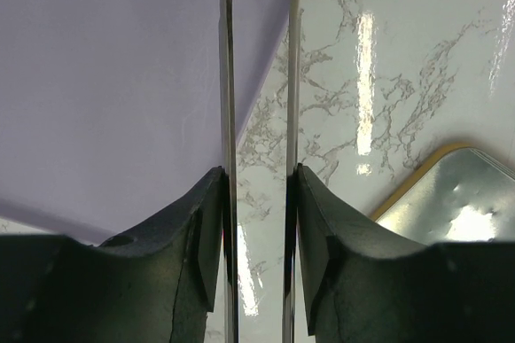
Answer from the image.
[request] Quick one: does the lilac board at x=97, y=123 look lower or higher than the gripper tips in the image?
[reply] higher
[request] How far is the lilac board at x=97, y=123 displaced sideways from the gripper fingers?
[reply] 4.4 inches left
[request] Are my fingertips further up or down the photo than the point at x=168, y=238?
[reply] up
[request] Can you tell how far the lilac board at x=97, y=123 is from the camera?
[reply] 9.4 inches
